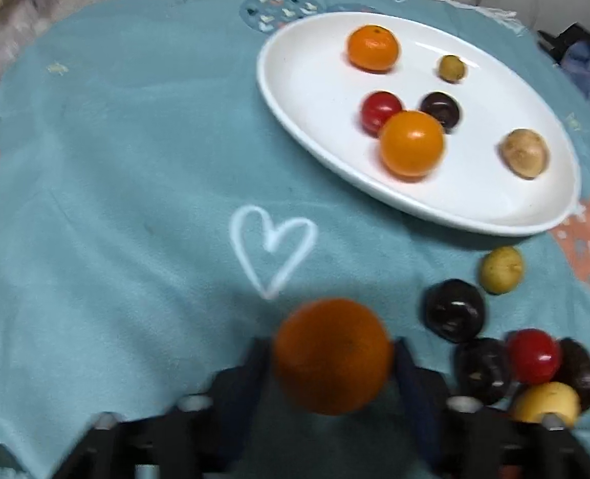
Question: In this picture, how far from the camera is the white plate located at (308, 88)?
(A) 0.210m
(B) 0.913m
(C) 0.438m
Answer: (A) 0.210m

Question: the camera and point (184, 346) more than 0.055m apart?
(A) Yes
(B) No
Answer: (A) Yes

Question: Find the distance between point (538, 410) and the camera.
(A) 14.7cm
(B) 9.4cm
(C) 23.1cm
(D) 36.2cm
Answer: (B) 9.4cm

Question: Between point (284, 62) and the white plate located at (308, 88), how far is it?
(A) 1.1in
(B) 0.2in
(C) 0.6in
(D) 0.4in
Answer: (A) 1.1in

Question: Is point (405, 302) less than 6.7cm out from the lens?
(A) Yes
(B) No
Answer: (B) No

